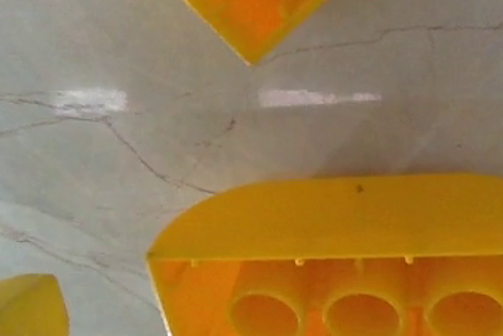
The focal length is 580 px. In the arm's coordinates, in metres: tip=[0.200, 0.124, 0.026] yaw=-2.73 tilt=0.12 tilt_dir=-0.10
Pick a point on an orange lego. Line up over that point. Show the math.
Orange lego: at (422, 287)
Where the gripper would land: (333, 302)
Offset right in the image ≈ 0.014 m
Offset up in the image ≈ 0.003 m
Image right, in the arm's axes = (cos(yaw), sin(yaw)) = (cos(-2.73), sin(-2.73)) = (-0.916, -0.400)
Image up, in the arm's axes = (-sin(yaw), cos(yaw)) = (0.400, -0.916)
Move = offset right * image right + offset up * image up = 0.014 * (-0.916, -0.400) + 0.003 * (0.400, -0.916) = (-0.012, -0.008) m
New position = tip + move = (0.200, 0.124) + (-0.012, -0.008) = (0.188, 0.116) m
Length of the move = sqrt((-0.012)^2 + (-0.008)^2) = 0.014 m
Lined up before moving (within 0.02 m)? 0.014 < 0.02, so yes
